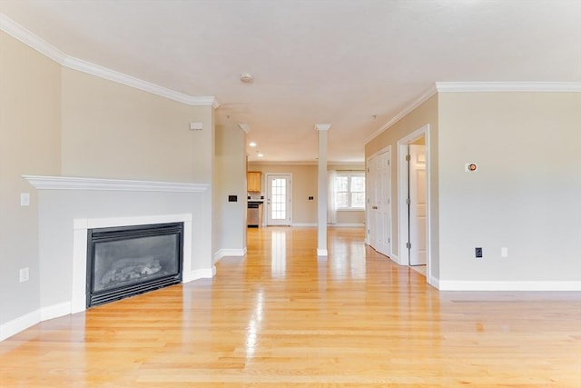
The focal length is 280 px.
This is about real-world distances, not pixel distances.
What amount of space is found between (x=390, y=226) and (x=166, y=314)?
3.74 m

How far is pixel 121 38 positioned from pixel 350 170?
874 cm

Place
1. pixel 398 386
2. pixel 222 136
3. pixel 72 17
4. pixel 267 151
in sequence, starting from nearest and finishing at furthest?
pixel 398 386, pixel 72 17, pixel 222 136, pixel 267 151

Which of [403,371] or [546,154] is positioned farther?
[546,154]

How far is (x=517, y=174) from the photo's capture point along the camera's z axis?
3.25 m

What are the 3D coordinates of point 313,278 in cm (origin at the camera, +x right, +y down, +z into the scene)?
(31, 113, 380)

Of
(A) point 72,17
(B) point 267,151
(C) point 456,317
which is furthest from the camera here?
(B) point 267,151

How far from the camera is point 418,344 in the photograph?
2094 mm

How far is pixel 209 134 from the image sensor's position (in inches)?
150

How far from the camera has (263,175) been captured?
10383mm

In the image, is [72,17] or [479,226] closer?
[72,17]

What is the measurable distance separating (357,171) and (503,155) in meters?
7.08

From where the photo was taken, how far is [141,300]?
300cm

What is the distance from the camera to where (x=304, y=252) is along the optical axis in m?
5.64

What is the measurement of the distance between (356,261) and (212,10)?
4077mm

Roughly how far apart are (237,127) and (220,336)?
3.69m

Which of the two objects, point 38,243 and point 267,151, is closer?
point 38,243

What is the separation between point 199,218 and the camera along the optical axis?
3.76m

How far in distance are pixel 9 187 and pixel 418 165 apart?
4826mm

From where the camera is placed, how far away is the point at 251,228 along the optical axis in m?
9.77

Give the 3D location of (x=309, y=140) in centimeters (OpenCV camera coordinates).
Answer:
(42, -121, 639)

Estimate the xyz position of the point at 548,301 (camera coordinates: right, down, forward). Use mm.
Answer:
(2678, 1111, 2938)

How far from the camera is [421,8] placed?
6.48ft
